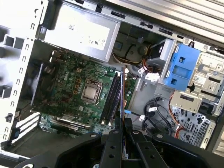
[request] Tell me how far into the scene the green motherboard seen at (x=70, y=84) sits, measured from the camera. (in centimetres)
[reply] 41.4 cm.
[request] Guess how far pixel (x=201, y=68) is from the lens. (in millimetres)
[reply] 267 mm.
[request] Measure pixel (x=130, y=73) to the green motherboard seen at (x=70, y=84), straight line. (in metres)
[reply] 0.183 m.
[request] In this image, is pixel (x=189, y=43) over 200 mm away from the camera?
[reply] Yes.
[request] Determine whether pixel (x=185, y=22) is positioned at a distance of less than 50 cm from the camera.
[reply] Yes.
